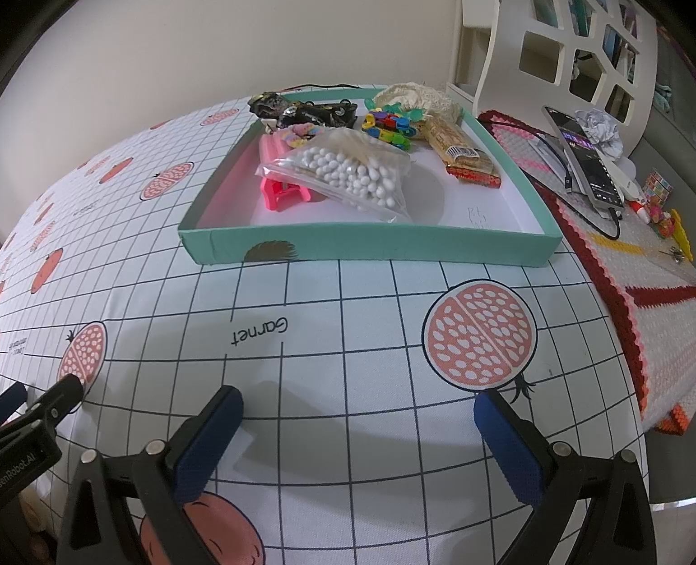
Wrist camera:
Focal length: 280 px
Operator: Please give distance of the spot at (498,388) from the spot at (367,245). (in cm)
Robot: 9.8 cm
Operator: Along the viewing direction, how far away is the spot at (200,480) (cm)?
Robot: 6.1 cm
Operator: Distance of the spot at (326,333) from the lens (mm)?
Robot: 131 mm
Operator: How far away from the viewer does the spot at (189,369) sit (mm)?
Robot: 120 mm
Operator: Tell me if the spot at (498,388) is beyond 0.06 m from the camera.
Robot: yep
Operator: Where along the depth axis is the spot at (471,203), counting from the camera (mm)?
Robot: 190 mm
